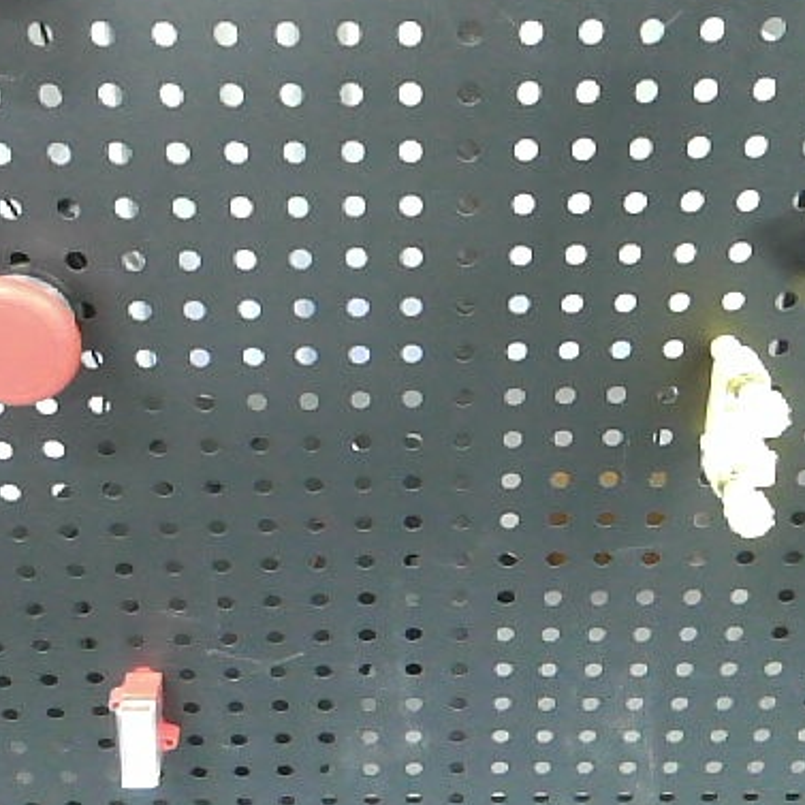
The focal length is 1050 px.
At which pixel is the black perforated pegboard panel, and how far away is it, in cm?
(221, 368), 31.5 cm
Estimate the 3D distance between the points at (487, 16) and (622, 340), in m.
0.10
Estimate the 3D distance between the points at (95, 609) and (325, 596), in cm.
7.8
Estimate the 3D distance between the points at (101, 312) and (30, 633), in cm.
12.7
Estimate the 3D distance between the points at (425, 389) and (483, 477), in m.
0.04
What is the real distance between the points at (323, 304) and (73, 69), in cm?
9.3
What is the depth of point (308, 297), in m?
0.31
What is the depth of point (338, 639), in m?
0.36
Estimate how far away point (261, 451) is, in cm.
32.8
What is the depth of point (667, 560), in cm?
35.1
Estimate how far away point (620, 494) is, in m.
0.34
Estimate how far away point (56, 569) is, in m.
0.35
